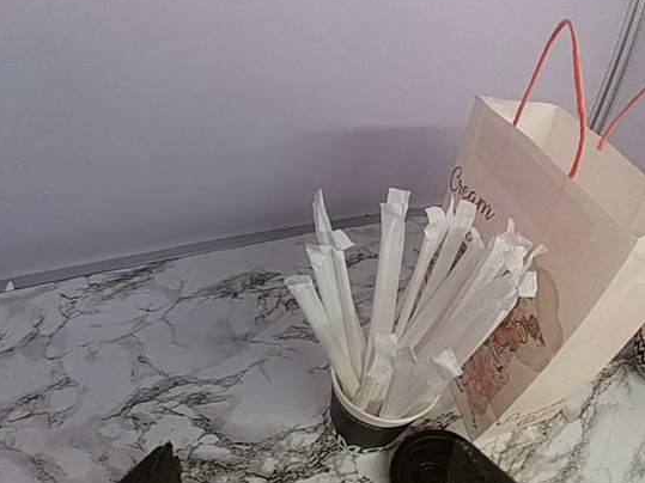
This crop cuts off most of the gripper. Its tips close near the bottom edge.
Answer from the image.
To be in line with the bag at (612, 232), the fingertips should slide 0.185 m right.
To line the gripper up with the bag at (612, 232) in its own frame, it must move 0.018 m up.
